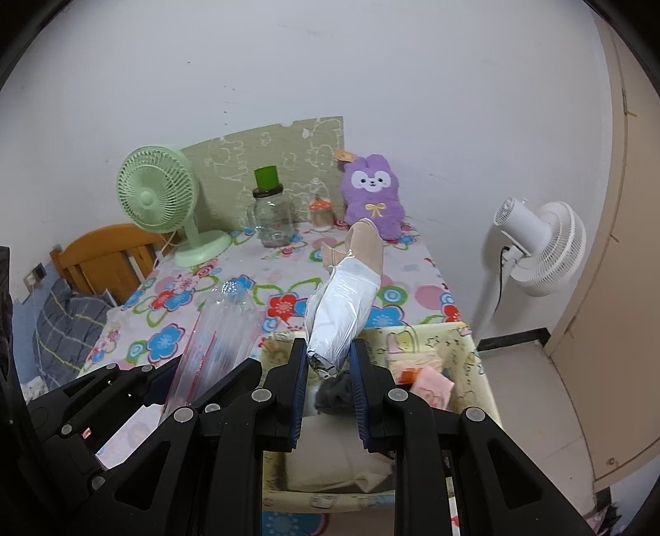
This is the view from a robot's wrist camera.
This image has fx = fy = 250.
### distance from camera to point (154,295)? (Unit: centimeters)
48.8

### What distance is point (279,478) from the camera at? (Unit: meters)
0.172

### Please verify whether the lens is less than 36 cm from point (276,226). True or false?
False

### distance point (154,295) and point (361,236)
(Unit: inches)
21.6

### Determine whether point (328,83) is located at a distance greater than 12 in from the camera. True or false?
True

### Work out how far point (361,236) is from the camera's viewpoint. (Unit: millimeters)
141

